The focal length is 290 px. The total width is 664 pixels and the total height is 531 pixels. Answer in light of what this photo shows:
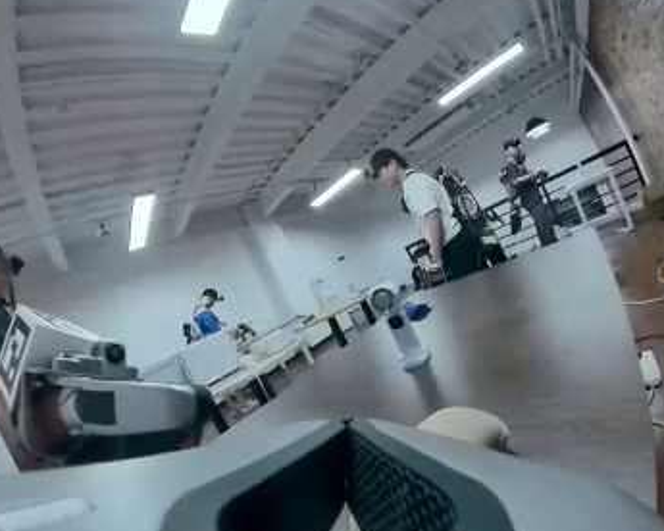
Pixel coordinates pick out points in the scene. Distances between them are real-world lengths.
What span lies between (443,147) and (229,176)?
370.9 centimetres

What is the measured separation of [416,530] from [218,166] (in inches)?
160.31

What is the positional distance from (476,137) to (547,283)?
513.4cm

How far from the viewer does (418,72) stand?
128.34 inches

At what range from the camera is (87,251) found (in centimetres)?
329.7

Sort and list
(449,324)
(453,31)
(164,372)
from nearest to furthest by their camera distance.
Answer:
(449,324) < (164,372) < (453,31)

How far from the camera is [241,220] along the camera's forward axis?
497.5cm

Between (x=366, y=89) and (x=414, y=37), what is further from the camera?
(x=366, y=89)

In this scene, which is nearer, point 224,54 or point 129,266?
point 224,54

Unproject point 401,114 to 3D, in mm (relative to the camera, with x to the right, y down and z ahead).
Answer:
(1040, -2334, 4134)

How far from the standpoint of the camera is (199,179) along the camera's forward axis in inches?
124.41

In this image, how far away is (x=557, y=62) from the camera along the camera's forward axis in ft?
10.956

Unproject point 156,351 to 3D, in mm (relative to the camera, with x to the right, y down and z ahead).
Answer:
(-2379, 1133, 3532)

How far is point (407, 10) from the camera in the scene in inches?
86.98

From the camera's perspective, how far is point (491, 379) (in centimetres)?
36.2

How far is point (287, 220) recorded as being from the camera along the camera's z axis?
534.8cm

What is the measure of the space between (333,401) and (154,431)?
0.486m

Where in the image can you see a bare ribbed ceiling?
[362,0]
